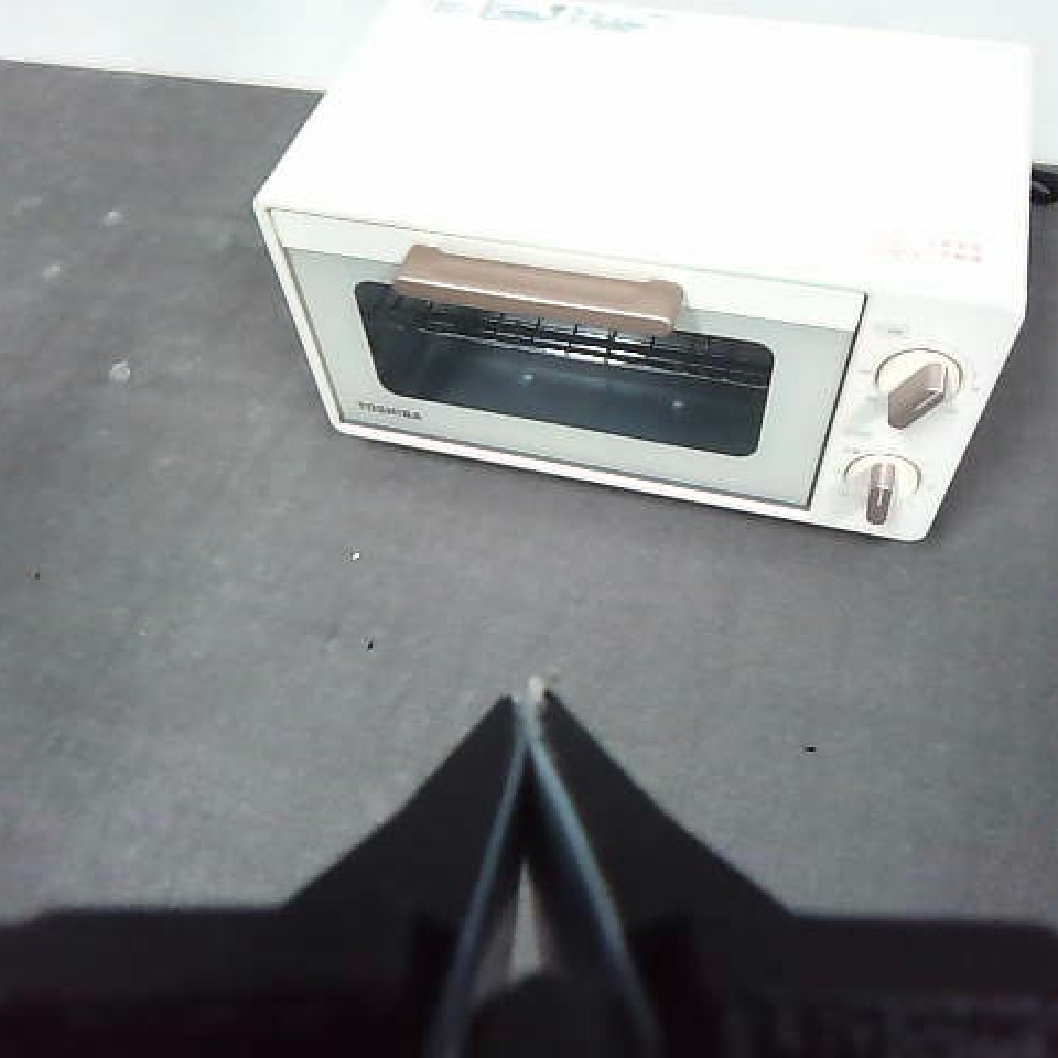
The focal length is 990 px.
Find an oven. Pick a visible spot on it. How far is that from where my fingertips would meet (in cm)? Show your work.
Where the fingertips would meet: pixel (534, 717), depth: about 13.4 cm
Oven: pixel (673, 285), depth: about 45.3 cm
Ahead = object depth - fingertip depth = 45.3 - 13.4 = 31.9 cm
Right of the fingertips: about 6.3 cm
Down from the fingertips: about -13.6 cm
Straight-line distance = sqrt(ahead^2 + right^2 + down^2) = sqrt(31.9^2 + 6.3^2 + (-13.6)^2) = 35.2 cm
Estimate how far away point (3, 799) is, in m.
0.52
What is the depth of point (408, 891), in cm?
8.1
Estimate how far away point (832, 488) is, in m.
0.54
